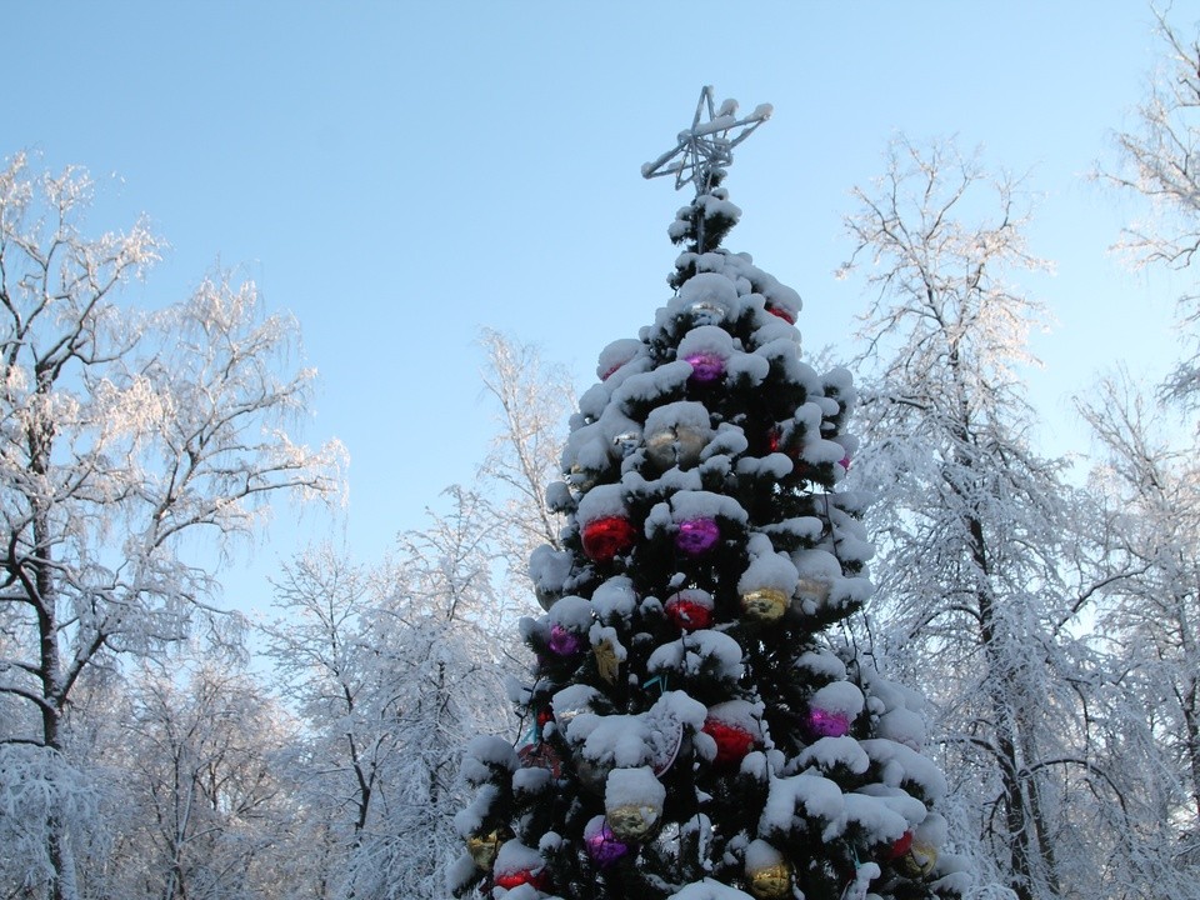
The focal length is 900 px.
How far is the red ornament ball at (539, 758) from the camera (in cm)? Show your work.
Endpoints: (517, 750), (560, 766)
True span ≈ 14.9 cm
Span in the image = sqrt((560 - 517)^2 + (766 - 750)^2) = 46 px
Depth = focal length * true span / span in the image = 900 * 14.9 / 46 = 291.5 cm
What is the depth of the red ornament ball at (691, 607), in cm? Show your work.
Endpoints: (664, 609), (712, 609)
True span ≈ 14.4 cm
Span in the image = 712 - 664 = 48 px
Depth = focal length * true span / span in the image = 900 * 14.4 / 48 = 270.0 cm
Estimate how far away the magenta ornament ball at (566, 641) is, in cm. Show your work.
Endpoints: (548, 642), (580, 642)
True span ≈ 10.7 cm
Span in the image = 580 - 548 = 32 px
Depth = focal length * true span / span in the image = 900 * 10.7 / 32 = 300.9 cm
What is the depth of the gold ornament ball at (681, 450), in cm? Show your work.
Endpoints: (645, 441), (708, 441)
True span ≈ 19.9 cm
Span in the image = 708 - 645 = 63 px
Depth = focal length * true span / span in the image = 900 * 19.9 / 63 = 284.3 cm
